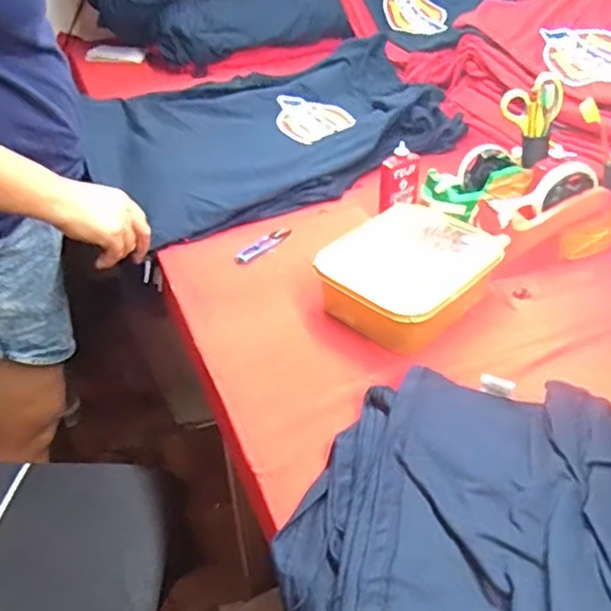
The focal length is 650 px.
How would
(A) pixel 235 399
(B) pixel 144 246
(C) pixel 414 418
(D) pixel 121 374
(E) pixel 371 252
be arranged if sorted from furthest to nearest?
(D) pixel 121 374 → (B) pixel 144 246 → (E) pixel 371 252 → (A) pixel 235 399 → (C) pixel 414 418

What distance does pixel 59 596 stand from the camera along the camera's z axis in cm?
71.0

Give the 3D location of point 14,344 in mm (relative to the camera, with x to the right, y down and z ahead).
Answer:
(-400, 53, 898)

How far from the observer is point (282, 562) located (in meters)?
0.550

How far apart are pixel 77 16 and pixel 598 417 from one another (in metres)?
1.641

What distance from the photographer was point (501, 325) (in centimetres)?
77.3

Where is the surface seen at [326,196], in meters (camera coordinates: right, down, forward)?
(0.033, -0.172, 1.029)

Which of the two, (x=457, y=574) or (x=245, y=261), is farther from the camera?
(x=245, y=261)

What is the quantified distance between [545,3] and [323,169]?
52.4 cm

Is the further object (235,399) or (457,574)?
(235,399)

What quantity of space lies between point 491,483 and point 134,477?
464 mm

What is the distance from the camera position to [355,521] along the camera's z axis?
0.557m

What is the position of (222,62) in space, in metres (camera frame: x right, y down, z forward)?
(-0.196, -0.571, 1.537)

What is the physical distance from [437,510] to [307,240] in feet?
1.564

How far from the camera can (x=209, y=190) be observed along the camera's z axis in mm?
1021

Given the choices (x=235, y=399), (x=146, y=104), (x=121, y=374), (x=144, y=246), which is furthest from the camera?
(x=121, y=374)

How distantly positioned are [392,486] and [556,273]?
429mm

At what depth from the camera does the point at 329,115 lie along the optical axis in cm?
126.5

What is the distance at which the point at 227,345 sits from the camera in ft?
2.471

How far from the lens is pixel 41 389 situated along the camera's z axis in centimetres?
104.8

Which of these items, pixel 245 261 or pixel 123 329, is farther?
pixel 123 329

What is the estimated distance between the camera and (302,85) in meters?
1.297

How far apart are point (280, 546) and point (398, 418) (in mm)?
162
